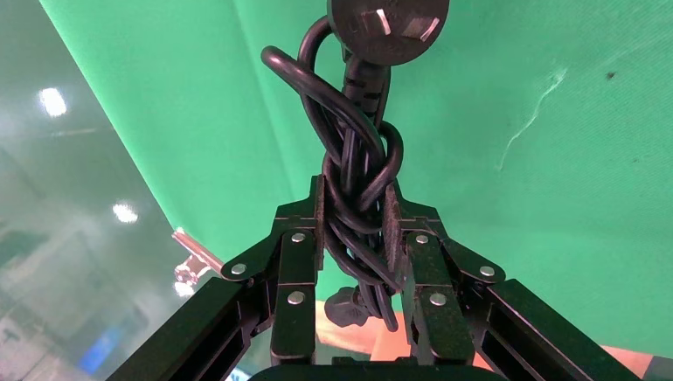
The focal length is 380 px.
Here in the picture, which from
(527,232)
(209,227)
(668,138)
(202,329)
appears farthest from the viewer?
(209,227)

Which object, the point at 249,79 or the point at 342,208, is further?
the point at 249,79

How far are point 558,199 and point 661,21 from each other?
98 mm

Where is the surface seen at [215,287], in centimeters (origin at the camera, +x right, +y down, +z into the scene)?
(-3.2, 2.6, 10.1)

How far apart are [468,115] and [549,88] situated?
0.039 meters

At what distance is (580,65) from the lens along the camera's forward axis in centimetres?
17.2

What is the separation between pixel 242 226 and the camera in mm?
324

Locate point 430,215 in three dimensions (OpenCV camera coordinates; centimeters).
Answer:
(3.4, 0.9, 14.0)

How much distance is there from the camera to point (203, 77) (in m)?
0.242

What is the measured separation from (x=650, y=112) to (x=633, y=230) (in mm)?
75

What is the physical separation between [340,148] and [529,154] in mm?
116

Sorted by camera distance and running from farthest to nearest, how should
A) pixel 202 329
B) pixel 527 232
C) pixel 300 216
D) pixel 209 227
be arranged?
1. pixel 209 227
2. pixel 527 232
3. pixel 300 216
4. pixel 202 329

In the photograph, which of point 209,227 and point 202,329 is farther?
point 209,227

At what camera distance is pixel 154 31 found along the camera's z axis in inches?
9.17

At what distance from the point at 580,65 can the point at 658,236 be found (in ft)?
0.382

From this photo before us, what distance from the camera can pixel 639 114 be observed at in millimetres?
177

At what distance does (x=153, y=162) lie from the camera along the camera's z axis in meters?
0.311

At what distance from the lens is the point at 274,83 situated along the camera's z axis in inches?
8.98

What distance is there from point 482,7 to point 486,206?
0.381 ft

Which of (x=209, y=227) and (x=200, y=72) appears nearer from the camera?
(x=200, y=72)

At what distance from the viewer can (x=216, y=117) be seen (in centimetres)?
25.9

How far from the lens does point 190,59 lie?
23.7cm

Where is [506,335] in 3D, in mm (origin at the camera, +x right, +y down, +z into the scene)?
(45, 38, 100)
